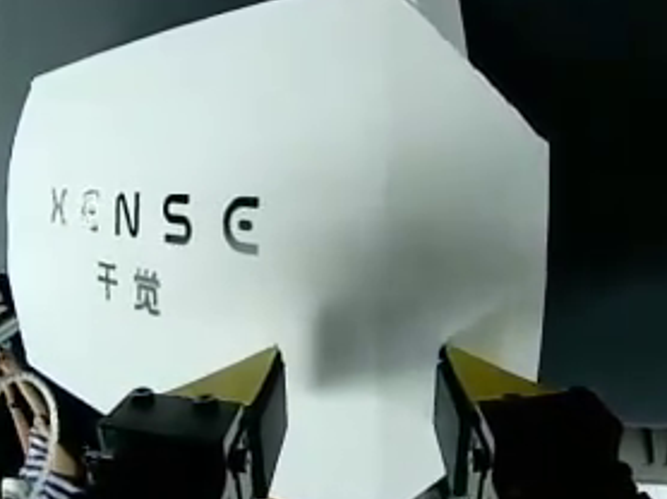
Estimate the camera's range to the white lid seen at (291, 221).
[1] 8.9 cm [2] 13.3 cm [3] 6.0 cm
2
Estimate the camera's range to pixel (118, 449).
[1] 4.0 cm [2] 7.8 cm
2
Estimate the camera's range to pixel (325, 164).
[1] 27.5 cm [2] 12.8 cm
2
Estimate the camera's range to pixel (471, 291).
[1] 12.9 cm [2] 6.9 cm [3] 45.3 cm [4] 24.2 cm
1
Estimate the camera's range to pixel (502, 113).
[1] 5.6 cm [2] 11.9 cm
2
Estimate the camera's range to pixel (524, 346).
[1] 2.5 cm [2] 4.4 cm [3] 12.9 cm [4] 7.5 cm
3
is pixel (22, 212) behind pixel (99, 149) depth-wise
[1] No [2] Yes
2
